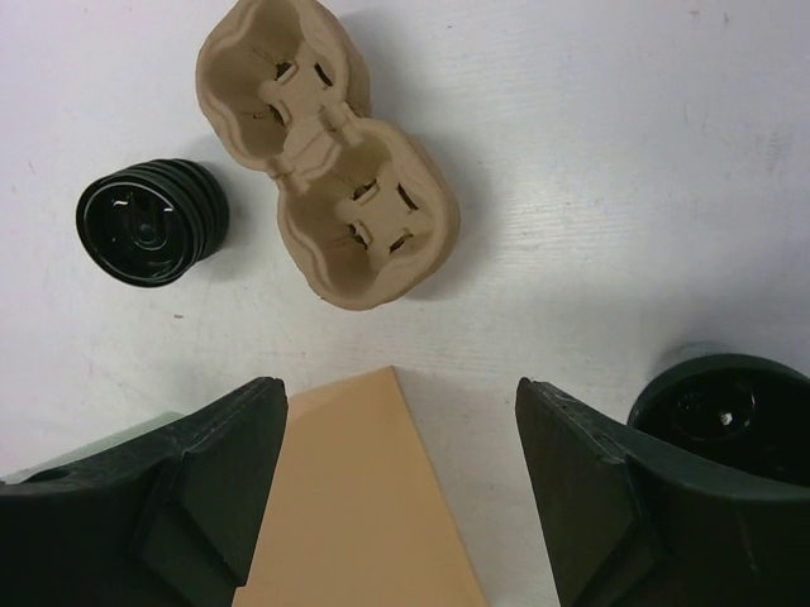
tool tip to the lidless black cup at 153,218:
31.2 cm
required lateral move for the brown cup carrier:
left
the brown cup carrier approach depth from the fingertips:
19.8 cm
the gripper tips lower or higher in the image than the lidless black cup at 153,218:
lower
